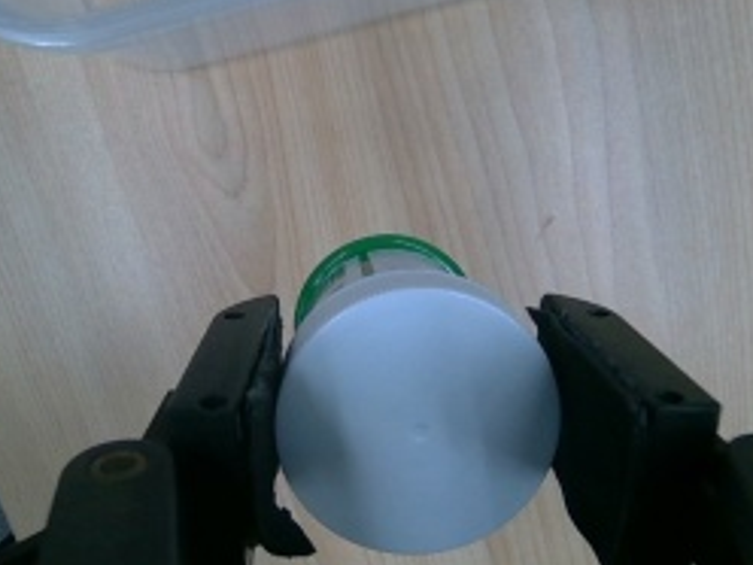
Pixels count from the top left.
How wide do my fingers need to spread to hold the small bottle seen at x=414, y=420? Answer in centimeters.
About 3.8 centimeters, judging by the image.
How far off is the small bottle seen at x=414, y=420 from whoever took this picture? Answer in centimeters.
Roughly 8.5 centimeters.
